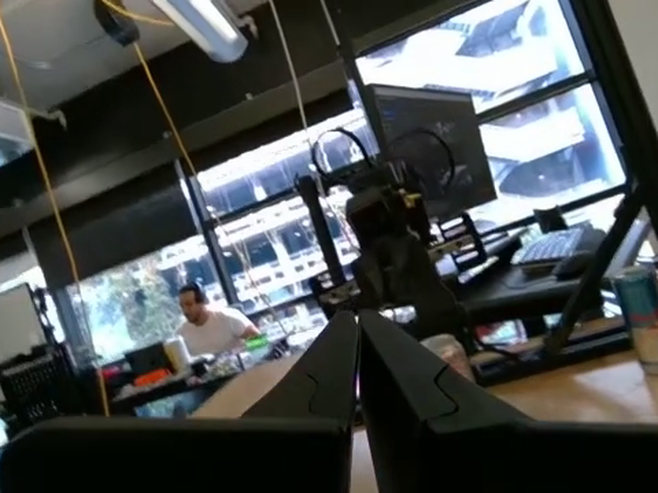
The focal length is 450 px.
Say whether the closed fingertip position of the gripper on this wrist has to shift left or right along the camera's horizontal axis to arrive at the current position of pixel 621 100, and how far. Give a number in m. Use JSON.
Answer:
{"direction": "right", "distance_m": 0.412}

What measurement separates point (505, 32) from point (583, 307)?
299.5 centimetres

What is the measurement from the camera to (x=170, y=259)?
134.79 inches

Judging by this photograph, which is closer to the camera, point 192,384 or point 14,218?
point 192,384

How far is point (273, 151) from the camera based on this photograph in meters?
3.347

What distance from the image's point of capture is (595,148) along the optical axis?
10.089 ft

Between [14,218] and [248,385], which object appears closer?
[248,385]

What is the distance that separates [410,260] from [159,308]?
10.951 feet

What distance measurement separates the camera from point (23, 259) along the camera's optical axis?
11.290ft

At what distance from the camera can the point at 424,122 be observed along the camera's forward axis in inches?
52.13

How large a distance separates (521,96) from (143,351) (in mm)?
2927

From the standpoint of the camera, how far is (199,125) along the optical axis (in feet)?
10.913

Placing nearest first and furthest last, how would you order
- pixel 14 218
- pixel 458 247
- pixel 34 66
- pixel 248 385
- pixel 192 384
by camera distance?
1. pixel 458 247
2. pixel 248 385
3. pixel 192 384
4. pixel 34 66
5. pixel 14 218

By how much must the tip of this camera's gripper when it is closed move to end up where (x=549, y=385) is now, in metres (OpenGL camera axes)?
(0.314, -0.182, -0.544)

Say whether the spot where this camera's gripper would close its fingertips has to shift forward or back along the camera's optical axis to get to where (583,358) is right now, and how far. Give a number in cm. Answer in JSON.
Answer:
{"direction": "forward", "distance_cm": 58.2}

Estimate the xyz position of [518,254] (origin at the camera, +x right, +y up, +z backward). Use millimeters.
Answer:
(533, -22, -1271)

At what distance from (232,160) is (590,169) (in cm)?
253.9

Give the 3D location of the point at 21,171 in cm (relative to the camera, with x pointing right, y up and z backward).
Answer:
(-245.2, 59.5, -341.2)

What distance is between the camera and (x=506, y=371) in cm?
71.2

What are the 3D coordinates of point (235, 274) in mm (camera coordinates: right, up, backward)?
(-729, -218, -3406)

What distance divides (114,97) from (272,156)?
4.374 feet

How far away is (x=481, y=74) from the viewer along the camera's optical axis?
3139 mm

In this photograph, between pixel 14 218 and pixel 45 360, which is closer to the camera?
pixel 45 360

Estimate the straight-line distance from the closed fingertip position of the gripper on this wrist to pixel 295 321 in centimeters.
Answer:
331.7

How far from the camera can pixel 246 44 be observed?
10.146 ft

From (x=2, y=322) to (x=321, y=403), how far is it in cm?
342.4

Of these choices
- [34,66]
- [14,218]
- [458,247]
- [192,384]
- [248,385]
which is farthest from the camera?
[14,218]
